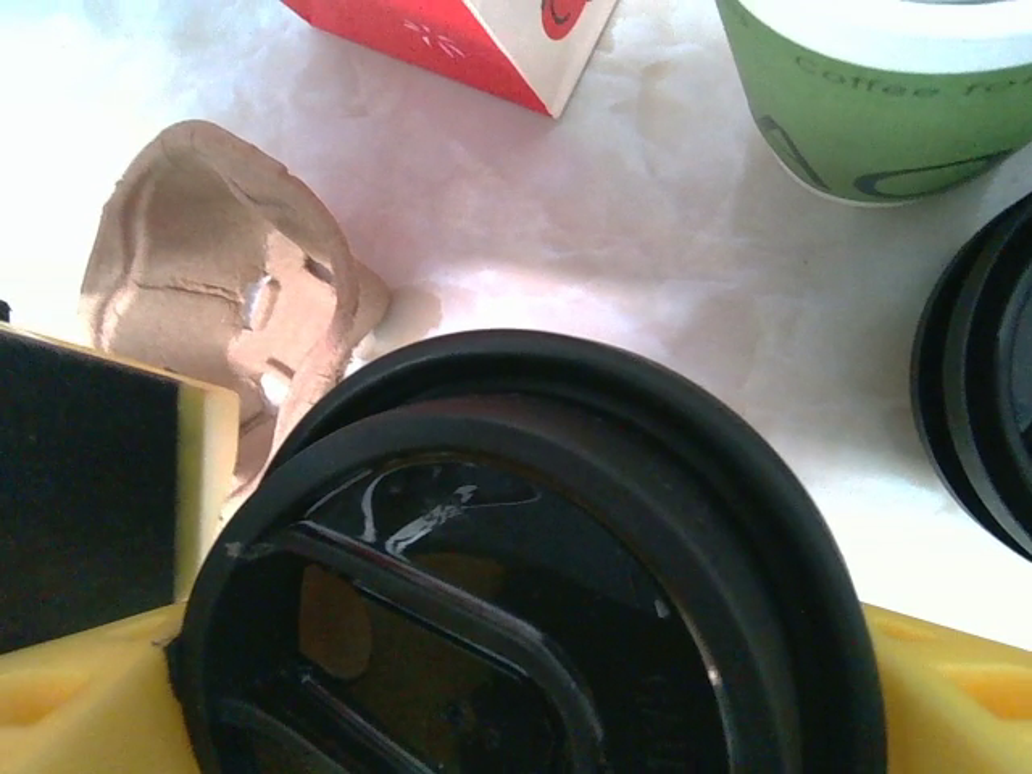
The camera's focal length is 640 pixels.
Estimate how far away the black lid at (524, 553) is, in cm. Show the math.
Physical span ≈ 7.1 cm
Opposite edges: (213, 553), (836, 553)
Span in pixels = 836 − 213 = 623 px
Distance = focal length × physical span ÷ span in pixels = 640 × 7.1 ÷ 623 = 7.3 cm
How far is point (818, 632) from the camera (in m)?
0.07
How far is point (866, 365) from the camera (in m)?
0.16
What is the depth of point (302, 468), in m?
0.07
